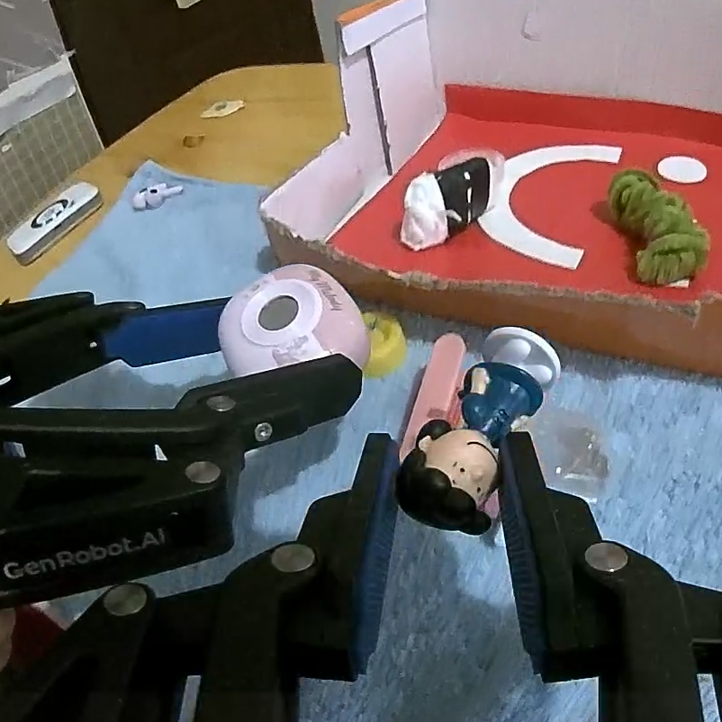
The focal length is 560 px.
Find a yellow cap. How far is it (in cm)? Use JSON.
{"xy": [385, 333], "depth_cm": 24.1}
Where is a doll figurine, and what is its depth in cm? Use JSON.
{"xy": [450, 472], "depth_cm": 10.7}
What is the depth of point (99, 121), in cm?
100.9
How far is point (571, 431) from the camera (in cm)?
19.9
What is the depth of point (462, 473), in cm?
10.7
